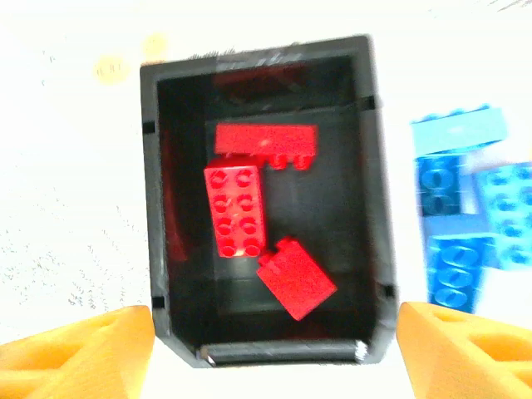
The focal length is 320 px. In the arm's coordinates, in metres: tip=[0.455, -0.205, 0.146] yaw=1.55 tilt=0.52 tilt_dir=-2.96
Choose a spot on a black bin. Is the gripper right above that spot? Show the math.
Black bin: at (332, 191)
Going straight down, the gripper lands at: (293, 263)
Error right in the picture ≈ 0.027 m
Error up in the picture ≈ 0.048 m
Picture right, in the arm's axes = (cos(yaw), sin(yaw)) = (cos(1.55), sin(1.55)) = (0.021, 1.000)
Picture up, in the arm's axes = (-sin(yaw), cos(yaw)) = (-1.000, 0.021)
Move = error right × picture right + error up × picture up = 0.027 × (0.021, 1.000) + 0.048 × (-1.000, 0.021) = (-0.047, 0.028) m
New position = tip + move = (0.455, -0.205) + (-0.047, 0.028) = (0.408, -0.177) m
Length of the move = √((-0.047)² + 0.028²) = 0.055 m
Lined up (within 0.02 m)? 0.055 ≥ 0.02, so no
